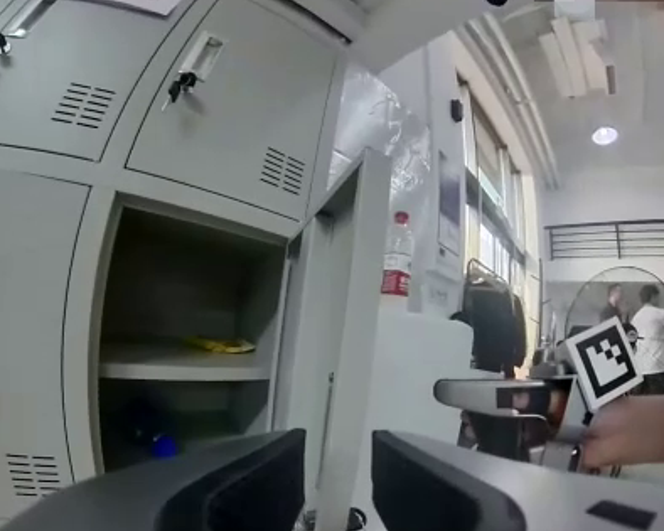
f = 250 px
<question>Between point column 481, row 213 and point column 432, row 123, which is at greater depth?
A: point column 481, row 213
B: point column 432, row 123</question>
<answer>A</answer>
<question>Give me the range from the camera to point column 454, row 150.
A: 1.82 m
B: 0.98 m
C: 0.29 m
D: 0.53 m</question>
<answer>A</answer>
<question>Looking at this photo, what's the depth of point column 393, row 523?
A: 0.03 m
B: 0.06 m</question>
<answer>B</answer>
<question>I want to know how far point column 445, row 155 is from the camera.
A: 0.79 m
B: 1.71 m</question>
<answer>B</answer>
